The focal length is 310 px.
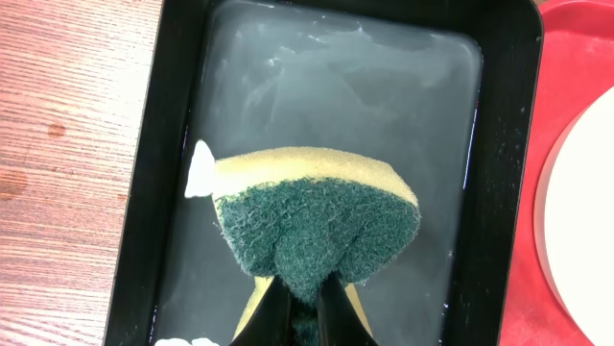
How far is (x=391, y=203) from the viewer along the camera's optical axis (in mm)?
81

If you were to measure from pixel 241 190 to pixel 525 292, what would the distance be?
199 mm

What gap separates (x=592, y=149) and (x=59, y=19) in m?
0.34

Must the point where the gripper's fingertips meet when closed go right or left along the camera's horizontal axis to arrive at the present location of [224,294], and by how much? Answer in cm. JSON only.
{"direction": "left", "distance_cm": 4.9}

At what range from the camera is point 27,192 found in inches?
7.30

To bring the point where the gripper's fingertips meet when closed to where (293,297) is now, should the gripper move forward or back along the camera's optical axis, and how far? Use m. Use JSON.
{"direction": "back", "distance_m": 0.018}

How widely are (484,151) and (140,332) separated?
0.714 ft

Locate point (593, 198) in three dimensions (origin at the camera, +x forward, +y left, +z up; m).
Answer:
(0.188, -0.174, -0.015)

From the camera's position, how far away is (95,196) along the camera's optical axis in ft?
0.61

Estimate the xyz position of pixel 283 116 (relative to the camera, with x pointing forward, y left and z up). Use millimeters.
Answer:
(187, 15, 34)

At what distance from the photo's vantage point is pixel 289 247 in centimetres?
8.0

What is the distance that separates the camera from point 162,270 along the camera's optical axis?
0.598 feet

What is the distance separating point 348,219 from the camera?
8.0cm

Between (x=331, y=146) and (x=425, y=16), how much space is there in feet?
0.30

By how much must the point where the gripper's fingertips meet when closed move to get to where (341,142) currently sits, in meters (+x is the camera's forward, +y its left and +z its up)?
(0.092, -0.021, 0.052)

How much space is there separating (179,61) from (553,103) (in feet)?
0.73

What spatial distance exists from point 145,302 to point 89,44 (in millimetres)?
157

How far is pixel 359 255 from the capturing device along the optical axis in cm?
8.6

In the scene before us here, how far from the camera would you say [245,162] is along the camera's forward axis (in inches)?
3.33

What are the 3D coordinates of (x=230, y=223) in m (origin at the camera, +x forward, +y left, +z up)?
(0.077, 0.019, -0.012)

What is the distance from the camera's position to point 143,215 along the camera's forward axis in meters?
0.15

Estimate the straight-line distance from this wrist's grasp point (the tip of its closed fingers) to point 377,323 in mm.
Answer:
114
